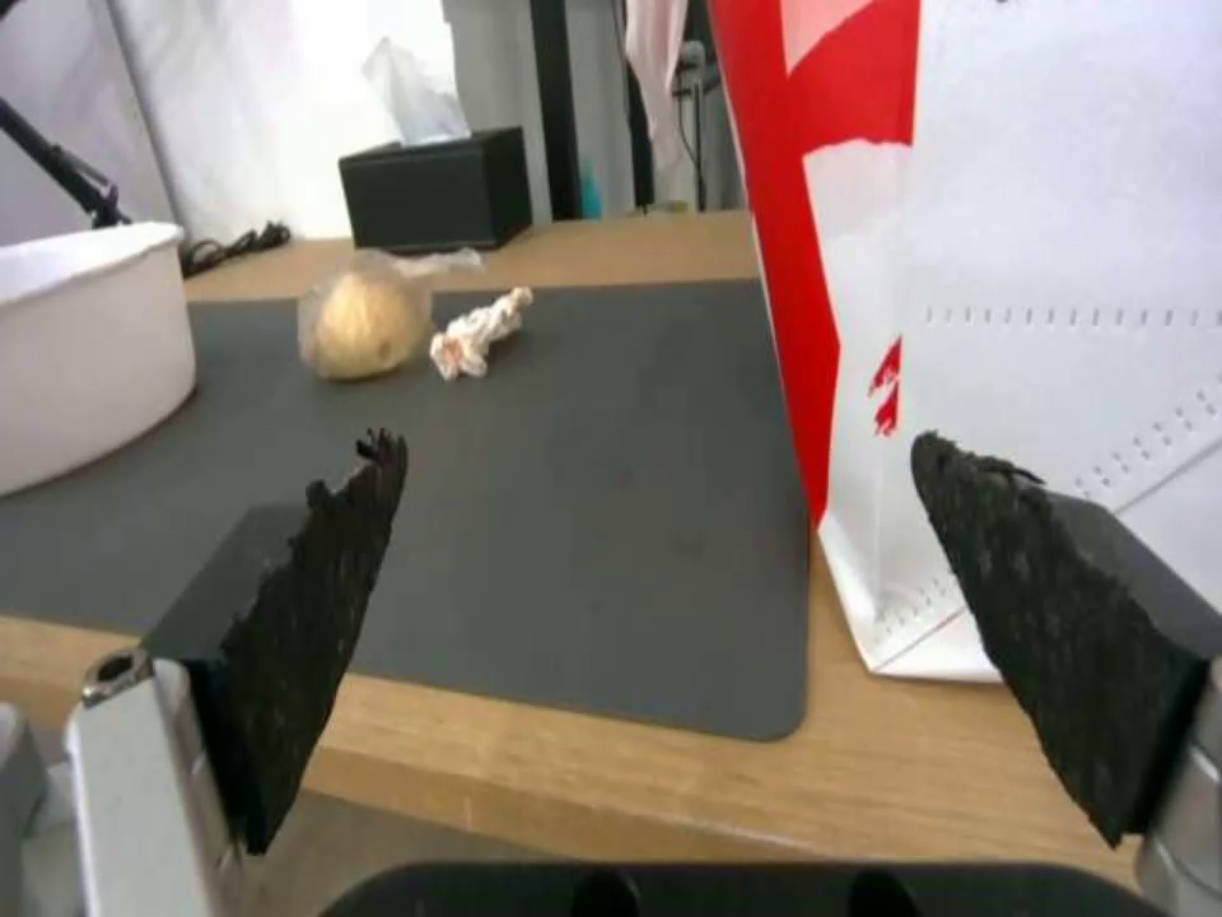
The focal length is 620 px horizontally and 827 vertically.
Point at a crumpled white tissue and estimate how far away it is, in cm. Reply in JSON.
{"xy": [481, 331], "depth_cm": 44.0}
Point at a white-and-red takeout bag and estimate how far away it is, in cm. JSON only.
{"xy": [1020, 255], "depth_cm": 16.1}
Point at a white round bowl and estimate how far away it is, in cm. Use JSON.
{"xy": [77, 345], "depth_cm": 37.7}
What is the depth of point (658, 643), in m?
0.24
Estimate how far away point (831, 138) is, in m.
0.18
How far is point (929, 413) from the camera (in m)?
0.18
